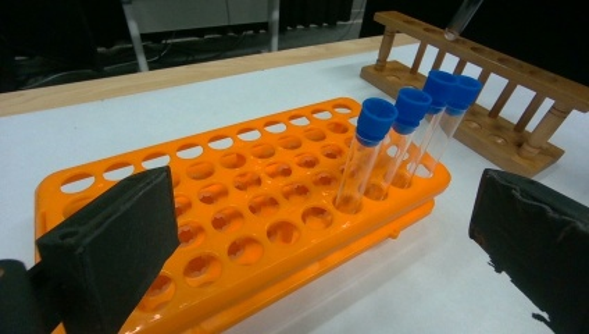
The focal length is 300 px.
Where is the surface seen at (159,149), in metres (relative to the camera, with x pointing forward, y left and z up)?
(0.206, 0.093, 0.012)

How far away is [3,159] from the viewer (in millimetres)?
255

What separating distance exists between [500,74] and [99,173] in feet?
1.103

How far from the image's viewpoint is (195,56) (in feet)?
6.111

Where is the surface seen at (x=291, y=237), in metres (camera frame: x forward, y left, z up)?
(0.168, 0.002, -0.039)

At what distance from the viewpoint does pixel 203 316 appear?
139 mm

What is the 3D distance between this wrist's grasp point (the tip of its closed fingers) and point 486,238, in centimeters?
5.5

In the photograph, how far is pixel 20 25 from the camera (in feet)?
4.607

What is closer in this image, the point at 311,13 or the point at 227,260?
the point at 227,260

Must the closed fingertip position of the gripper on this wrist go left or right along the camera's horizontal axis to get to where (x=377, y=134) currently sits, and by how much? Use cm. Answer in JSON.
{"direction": "right", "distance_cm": 2.8}

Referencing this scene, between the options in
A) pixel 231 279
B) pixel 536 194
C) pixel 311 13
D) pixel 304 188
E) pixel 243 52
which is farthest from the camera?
pixel 311 13

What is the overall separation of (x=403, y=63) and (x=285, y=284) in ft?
1.401

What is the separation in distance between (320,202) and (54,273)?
0.462ft

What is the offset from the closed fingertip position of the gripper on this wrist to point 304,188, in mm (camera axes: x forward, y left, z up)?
(78, 3, -6)

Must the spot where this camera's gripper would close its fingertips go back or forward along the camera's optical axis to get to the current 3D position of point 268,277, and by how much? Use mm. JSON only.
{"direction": "forward", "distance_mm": 36}

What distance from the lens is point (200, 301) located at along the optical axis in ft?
0.440

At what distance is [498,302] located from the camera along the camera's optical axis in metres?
0.195

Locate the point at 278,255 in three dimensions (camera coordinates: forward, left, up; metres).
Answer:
(0.153, 0.008, -0.044)

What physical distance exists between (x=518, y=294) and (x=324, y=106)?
0.647ft

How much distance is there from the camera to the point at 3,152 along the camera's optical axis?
0.853 ft

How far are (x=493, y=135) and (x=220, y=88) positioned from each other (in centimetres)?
31.5

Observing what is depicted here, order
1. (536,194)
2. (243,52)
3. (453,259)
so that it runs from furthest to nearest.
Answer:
(243,52) → (453,259) → (536,194)

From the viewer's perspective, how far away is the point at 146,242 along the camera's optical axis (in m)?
0.073

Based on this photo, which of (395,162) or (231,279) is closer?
(231,279)

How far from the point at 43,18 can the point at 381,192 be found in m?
1.763

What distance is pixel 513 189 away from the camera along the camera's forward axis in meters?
0.072

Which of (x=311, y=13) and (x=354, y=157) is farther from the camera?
(x=311, y=13)
